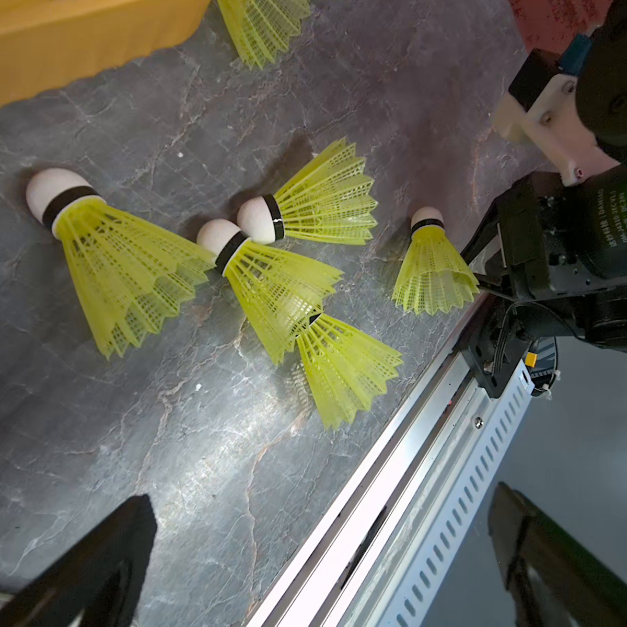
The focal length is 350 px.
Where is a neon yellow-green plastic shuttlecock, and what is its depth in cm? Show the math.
Pixel: (437, 281)
Endpoints: (396, 282), (455, 250)
Size in pixels = sqrt((455 - 396)^2 + (282 - 250)^2) = 67 px
Real size: about 5.0 cm
Depth = focal length * real size / size in pixels = 350 * 5.0 / 67 = 26.1 cm
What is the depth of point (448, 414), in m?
0.32
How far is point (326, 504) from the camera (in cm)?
24.2
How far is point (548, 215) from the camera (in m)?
0.20
